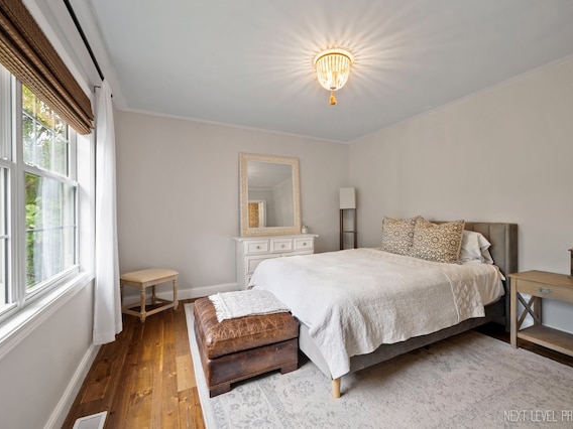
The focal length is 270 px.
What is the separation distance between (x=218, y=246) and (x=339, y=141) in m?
2.77

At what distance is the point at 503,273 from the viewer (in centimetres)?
249

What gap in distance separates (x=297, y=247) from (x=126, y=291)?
2273 mm

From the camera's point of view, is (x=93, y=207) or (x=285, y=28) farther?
(x=93, y=207)

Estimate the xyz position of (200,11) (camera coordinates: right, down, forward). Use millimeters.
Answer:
(-546, -1298, 1723)

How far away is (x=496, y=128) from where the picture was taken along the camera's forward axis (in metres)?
2.66

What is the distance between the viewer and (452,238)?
8.55 feet

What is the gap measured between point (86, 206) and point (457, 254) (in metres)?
3.43

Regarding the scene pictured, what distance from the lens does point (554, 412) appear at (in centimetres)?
146

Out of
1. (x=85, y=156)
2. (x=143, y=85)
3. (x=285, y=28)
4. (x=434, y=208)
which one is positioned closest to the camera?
(x=285, y=28)

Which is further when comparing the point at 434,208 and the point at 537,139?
the point at 434,208

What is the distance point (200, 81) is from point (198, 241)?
80.3 inches

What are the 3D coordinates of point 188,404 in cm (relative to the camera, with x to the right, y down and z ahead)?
(-60, 118, 168)

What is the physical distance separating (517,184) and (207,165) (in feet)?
11.9

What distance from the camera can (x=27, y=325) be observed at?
123 cm

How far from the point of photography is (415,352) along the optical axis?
2164mm

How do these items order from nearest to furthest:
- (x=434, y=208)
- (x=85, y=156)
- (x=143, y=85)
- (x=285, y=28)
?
(x=285, y=28) < (x=85, y=156) < (x=143, y=85) < (x=434, y=208)

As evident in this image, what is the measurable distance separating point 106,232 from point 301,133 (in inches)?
119

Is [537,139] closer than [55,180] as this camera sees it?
No

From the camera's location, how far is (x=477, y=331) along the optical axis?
8.23 ft

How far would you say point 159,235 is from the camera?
3.54m

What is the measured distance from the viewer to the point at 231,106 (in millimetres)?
3210

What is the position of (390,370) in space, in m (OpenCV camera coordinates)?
(0.78, 1.16, 1.93)
